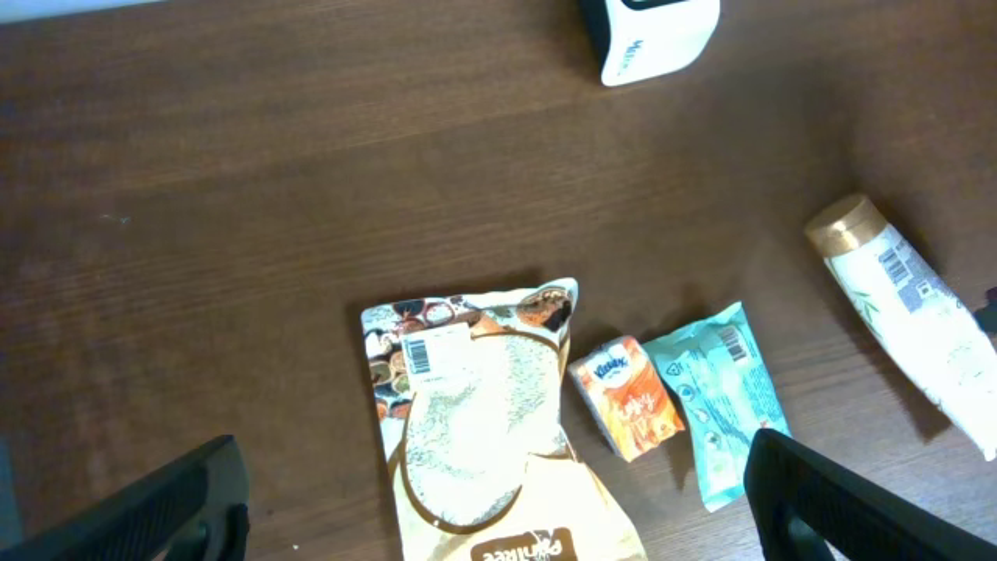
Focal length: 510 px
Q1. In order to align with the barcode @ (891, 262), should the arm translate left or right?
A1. right

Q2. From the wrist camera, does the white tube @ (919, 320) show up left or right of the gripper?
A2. right

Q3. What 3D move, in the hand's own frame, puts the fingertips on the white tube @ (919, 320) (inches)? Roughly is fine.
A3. right 12 inches, down 5 inches, forward 10 inches

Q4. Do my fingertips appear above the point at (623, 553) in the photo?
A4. yes

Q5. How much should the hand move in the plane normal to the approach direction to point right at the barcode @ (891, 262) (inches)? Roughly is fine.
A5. right 12 inches, down 3 inches

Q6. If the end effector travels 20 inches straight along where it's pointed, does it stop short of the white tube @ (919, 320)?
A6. no

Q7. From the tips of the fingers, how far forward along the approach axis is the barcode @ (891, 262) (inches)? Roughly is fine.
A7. around 11 inches

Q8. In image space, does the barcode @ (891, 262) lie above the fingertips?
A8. yes

